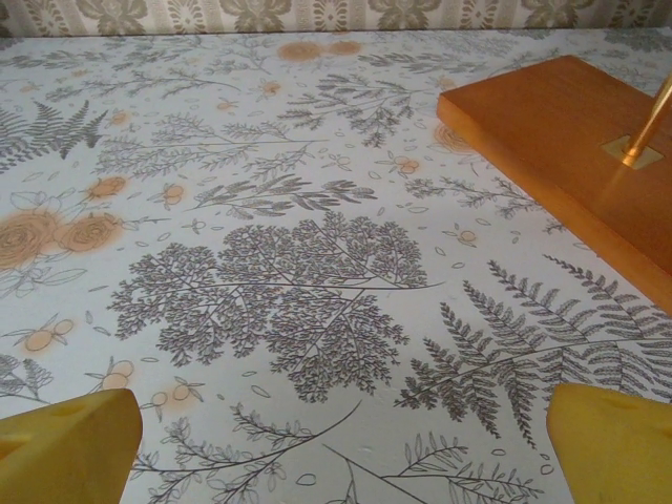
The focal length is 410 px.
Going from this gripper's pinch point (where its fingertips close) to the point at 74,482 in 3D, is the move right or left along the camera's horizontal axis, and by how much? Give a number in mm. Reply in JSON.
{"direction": "left", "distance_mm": 48}

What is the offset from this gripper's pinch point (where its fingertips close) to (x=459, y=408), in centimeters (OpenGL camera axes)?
(4.7, -2.7, -6.9)

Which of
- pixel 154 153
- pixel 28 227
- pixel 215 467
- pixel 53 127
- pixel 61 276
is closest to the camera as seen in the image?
pixel 215 467

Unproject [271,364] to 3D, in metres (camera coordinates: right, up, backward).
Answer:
(-0.029, -0.049, -0.177)

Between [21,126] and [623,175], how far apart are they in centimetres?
40.7

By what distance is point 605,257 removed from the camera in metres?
0.205

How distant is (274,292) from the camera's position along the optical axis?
0.659ft

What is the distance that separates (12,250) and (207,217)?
10.8 cm

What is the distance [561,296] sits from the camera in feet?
0.637

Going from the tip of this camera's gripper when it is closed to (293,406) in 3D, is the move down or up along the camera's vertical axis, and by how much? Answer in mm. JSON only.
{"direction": "down", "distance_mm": 27}

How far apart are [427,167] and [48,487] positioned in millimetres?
236

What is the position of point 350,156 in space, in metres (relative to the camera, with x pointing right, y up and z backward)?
(0.007, 0.062, -0.268)

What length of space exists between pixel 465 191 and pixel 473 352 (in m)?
0.104

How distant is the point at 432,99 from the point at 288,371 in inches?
9.18

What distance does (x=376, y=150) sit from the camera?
271mm

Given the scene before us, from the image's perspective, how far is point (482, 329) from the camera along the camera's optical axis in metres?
0.184

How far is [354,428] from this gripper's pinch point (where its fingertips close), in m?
0.073

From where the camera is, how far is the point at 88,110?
316 mm

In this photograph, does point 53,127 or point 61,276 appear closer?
point 61,276

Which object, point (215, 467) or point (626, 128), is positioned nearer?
point (215, 467)

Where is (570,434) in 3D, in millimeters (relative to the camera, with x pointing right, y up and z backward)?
(49, -39, -86)

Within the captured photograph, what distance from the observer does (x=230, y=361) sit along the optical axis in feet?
0.584

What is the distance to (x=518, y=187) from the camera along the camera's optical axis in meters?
0.244

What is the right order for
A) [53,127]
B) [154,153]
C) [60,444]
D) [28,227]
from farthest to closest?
[53,127], [154,153], [28,227], [60,444]

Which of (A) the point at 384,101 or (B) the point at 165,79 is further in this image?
(B) the point at 165,79

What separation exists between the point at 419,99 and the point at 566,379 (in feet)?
0.732

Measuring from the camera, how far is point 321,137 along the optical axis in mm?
283
